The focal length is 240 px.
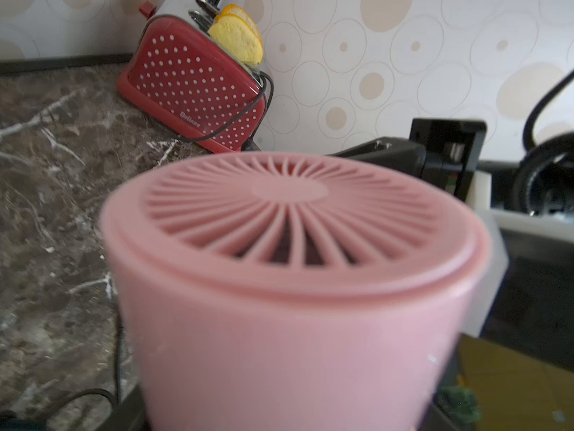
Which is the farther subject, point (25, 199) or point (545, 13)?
point (545, 13)

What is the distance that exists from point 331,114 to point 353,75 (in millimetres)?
101

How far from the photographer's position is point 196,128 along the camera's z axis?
0.516 m

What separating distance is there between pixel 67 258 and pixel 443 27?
2.586 feet

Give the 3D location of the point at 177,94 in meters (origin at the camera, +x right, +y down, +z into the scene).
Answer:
(-0.215, -0.221, 0.458)

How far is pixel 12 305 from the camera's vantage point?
0.826 ft

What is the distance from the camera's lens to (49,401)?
243 millimetres

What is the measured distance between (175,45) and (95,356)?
45.0 centimetres

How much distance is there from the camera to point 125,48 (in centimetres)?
53.6

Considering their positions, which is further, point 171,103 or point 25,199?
point 171,103

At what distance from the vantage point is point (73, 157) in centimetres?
35.8

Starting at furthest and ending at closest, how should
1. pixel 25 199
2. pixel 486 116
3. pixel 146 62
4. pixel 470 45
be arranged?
pixel 486 116 → pixel 470 45 → pixel 146 62 → pixel 25 199

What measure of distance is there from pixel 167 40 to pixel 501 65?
668mm

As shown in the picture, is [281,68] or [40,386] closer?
[40,386]

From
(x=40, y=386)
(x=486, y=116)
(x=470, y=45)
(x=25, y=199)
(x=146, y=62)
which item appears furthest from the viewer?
(x=486, y=116)

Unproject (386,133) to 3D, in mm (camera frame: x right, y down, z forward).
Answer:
(269, -209, 669)

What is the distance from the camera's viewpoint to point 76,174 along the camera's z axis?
35.2cm

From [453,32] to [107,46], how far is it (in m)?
0.741

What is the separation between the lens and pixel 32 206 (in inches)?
11.79

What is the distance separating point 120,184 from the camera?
393 mm

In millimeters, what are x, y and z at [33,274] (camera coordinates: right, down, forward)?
(-307, 66, 274)

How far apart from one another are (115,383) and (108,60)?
571mm

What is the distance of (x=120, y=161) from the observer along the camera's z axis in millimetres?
408
